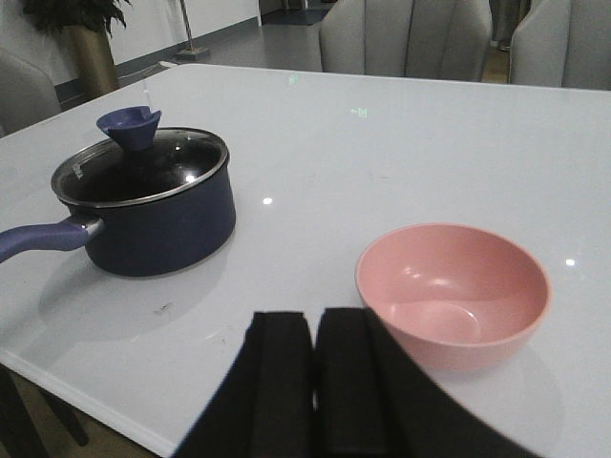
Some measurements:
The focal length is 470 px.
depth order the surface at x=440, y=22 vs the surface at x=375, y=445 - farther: surface at x=440, y=22
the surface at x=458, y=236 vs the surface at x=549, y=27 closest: surface at x=458, y=236
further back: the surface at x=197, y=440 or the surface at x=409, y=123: surface at x=409, y=123
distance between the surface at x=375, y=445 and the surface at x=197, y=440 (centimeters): 2.7
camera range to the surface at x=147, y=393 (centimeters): 34.8
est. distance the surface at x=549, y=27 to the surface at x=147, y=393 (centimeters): 118.0
